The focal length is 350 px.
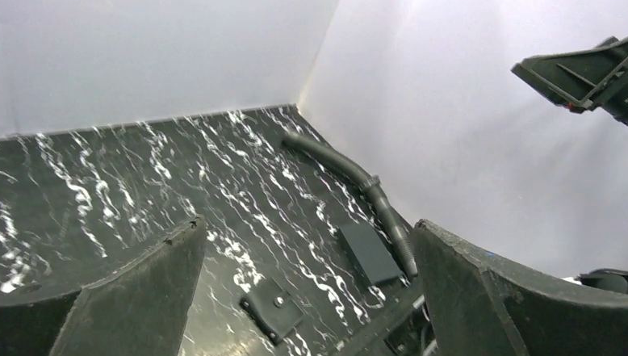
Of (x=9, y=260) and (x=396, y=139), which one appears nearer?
(x=9, y=260)

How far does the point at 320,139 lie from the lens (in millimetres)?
1148

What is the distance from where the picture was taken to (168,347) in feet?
0.36

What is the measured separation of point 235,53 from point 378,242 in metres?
0.62

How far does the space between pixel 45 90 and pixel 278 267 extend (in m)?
0.59

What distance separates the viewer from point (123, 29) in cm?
71.7

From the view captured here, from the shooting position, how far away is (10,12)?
58.5 centimetres

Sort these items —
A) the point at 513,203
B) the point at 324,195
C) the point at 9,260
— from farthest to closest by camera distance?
the point at 324,195 → the point at 513,203 → the point at 9,260

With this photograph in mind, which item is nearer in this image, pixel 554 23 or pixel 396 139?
pixel 554 23

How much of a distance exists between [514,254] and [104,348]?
0.95 meters

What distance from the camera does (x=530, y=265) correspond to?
2.707ft

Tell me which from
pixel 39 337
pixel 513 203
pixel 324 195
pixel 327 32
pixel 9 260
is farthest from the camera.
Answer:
pixel 327 32

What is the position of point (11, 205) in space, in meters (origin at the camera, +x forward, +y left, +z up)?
(0.608, 0.535, -0.049)

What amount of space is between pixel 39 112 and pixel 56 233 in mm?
286

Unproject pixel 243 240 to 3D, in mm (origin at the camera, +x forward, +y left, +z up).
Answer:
(743, 151, -135)

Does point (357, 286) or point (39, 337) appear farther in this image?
point (357, 286)

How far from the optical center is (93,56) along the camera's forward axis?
0.71 meters

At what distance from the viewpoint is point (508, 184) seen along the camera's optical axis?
2.680ft

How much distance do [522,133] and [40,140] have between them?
3.418ft

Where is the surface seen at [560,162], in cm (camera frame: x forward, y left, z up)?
(73.3, -52.3, 3.2)

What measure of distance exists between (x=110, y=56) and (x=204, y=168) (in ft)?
1.01

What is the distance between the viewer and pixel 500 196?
83.5 cm

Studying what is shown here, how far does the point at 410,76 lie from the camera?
0.93 metres
